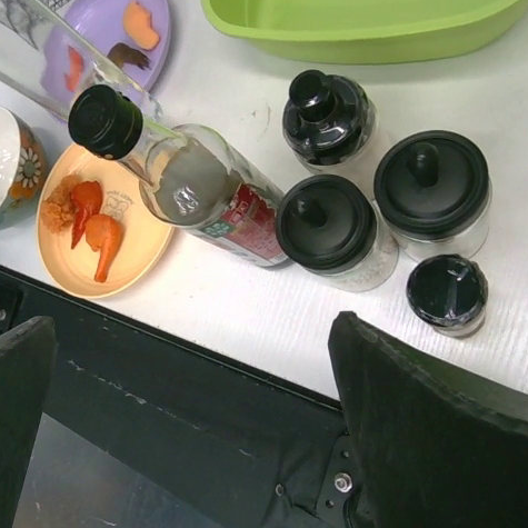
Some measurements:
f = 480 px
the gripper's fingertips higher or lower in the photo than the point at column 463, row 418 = higher
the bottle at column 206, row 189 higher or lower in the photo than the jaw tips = higher
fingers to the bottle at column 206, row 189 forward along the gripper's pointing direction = 5 in
